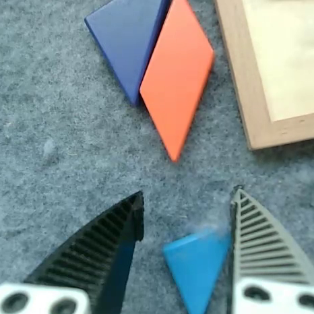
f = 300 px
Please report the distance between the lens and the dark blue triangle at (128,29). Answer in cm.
Approximately 12.9 cm
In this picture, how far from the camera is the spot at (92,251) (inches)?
Approximately 3.6 in
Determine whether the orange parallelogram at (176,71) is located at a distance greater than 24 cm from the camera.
No
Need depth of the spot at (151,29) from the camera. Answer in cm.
Approximately 12.7 cm
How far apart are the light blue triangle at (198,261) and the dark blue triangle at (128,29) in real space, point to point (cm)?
Approximately 10.0 cm
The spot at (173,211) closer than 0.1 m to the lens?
No
